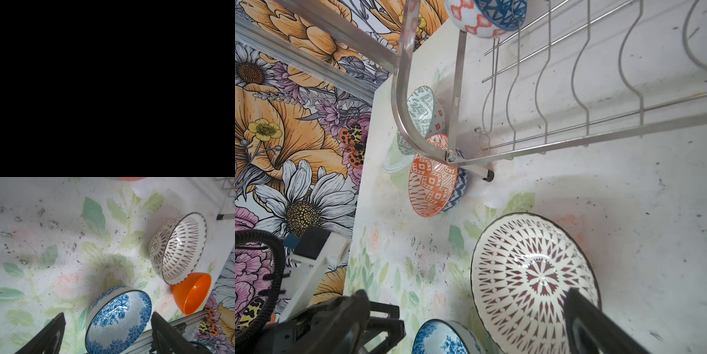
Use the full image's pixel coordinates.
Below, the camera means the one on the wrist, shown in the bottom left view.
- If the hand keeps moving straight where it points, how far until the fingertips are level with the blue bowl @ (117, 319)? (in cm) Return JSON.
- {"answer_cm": 7.3}
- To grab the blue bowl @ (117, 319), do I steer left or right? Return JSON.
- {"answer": "right"}
